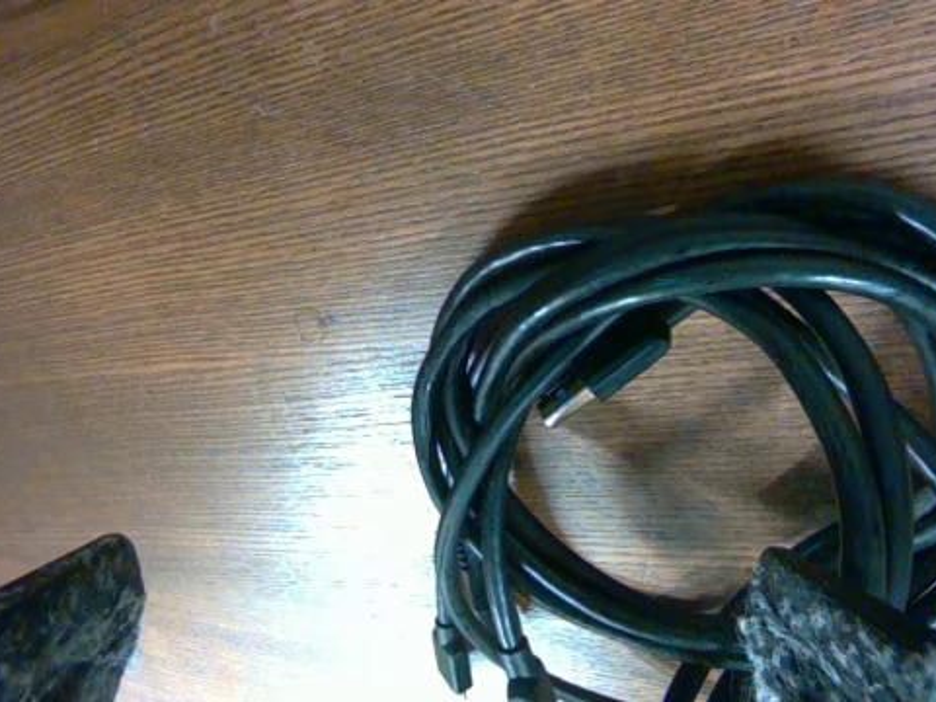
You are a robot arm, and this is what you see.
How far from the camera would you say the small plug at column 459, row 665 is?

~211 mm

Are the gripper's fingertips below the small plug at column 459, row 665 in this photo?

no

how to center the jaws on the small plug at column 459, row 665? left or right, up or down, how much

1 mm right, then 115 mm down

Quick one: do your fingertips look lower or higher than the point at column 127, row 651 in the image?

higher

